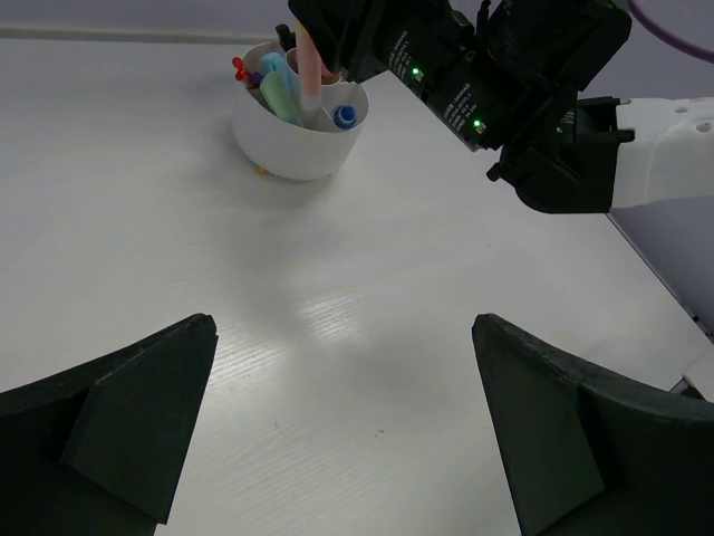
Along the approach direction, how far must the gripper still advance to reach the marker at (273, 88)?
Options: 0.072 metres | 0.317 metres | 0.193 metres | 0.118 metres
0.317 metres
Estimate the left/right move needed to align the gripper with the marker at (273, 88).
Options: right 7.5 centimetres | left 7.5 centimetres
left 7.5 centimetres
